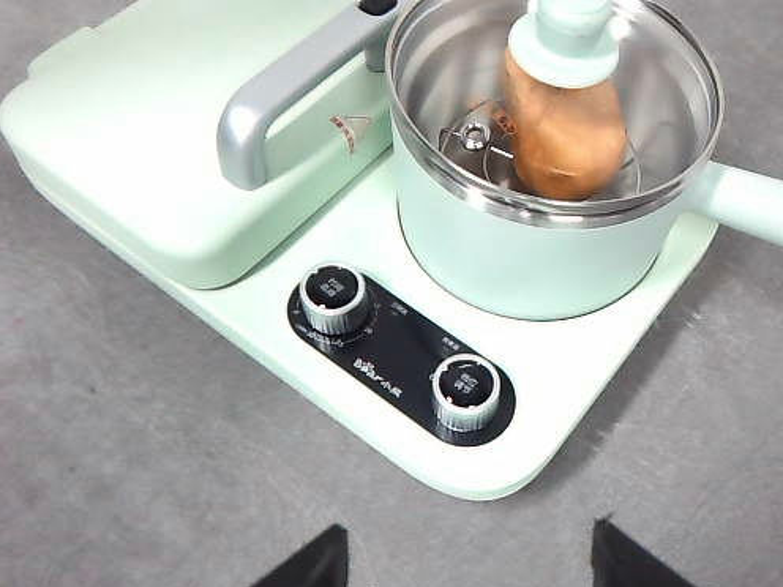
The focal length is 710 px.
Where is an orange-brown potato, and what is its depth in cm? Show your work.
Pixel: (569, 141)
Edge pixels: (515, 125), (624, 125)
Size in pixels = 624 - 515 = 109 px
Actual size ≈ 5.2 cm
Distance from the camera = focal length · actual size / size in pixels = 710 · 5.2 / 109 = 33.9 cm
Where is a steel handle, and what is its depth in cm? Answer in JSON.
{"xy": [362, 27], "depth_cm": 36.8}
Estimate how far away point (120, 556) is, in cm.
36.8
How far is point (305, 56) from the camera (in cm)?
35.5
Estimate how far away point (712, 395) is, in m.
0.428
